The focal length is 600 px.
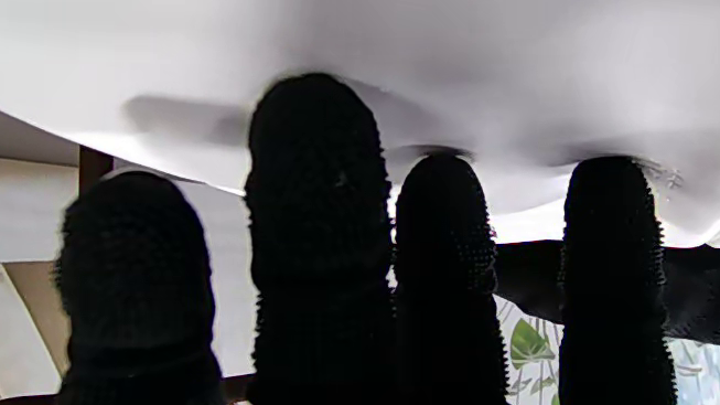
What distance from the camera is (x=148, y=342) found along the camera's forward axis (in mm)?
76

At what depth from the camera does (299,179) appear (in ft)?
0.242

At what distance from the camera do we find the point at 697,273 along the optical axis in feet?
0.892

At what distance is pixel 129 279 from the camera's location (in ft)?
0.241

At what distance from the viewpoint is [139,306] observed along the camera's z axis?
0.243 feet

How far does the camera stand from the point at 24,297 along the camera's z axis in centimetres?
45.1

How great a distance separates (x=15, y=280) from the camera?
17.82 inches
